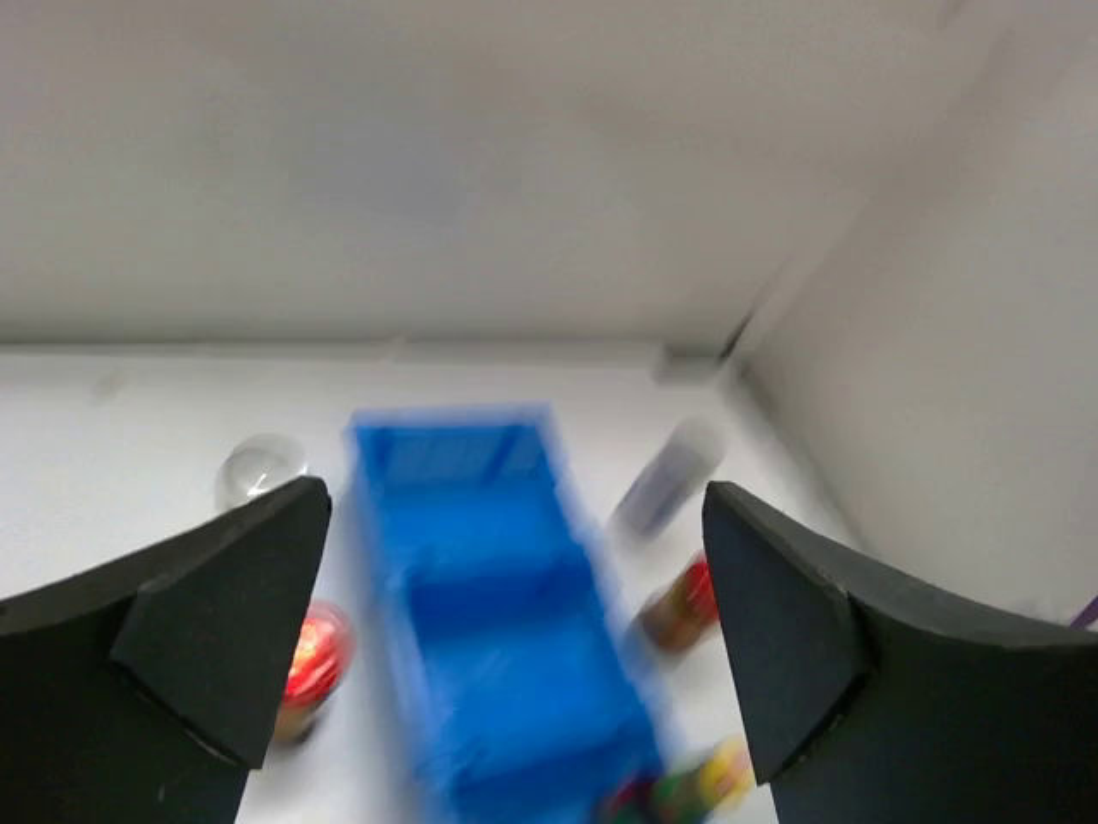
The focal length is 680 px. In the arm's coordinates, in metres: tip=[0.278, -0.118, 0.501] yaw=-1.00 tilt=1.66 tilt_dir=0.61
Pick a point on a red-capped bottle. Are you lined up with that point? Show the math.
Red-capped bottle: at (309, 661)
Spot straight below the gripper: below the image
Offset right in the image ≈ -0.010 m
Offset up in the image ≈ 0.110 m
Image right, in the arm's axes = (cos(yaw), sin(yaw)) = (cos(-1.00), sin(-1.00)) = (0.540, -0.841)
Image up, in the arm's axes = (-sin(yaw), cos(yaw)) = (0.841, 0.540)
Move = offset right × image right + offset up × image up = -0.010 × (0.540, -0.841) + 0.110 × (0.841, 0.540) = (0.087, 0.068) m
New position = tip + move = (0.278, -0.118) + (0.087, 0.068) = (0.365, -0.050) m
Length of the move = √(0.087² + 0.068²) = 0.110 m
Lined up (within 0.02 m)? 0.110 ≥ 0.02, so no
